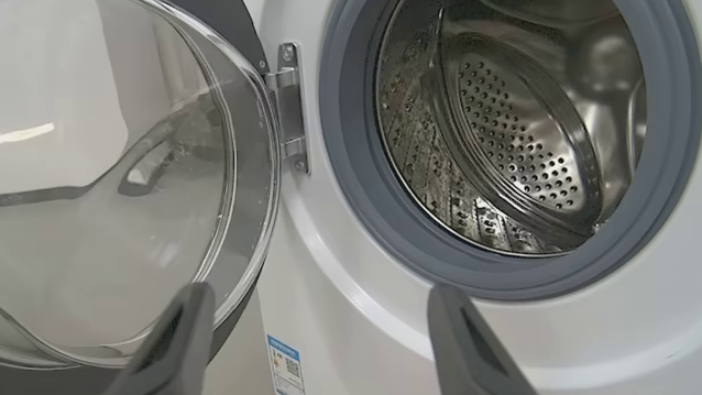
> Report the depth value at the spot at (518,336). (in mm) Number only.
493
> Report the depth value at the spot at (544,116). (in mm) Number only.
740
> Report the depth value at the spot at (587,250). (in mm) Number only.
427
> Report the depth value at the spot at (557,267). (in mm) Number only.
448
> Report the depth value at the spot at (319,43). (in mm) Number only.
523
